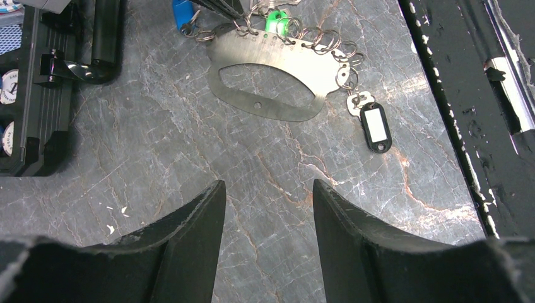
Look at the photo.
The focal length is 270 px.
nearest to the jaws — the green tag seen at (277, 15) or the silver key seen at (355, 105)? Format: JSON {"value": "silver key"}
